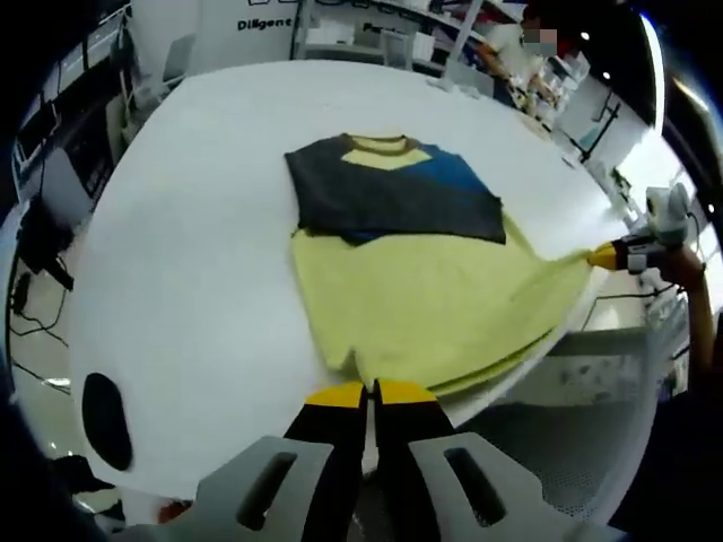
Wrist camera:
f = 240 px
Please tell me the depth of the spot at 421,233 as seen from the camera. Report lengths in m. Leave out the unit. 0.290
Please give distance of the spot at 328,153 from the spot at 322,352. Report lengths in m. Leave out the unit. 0.280
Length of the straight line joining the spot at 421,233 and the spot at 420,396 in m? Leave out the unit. 0.230
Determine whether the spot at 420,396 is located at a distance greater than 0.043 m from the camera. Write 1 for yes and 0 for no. 1
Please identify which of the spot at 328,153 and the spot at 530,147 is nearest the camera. spot at 328,153
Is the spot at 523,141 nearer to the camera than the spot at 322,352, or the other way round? spot at 322,352
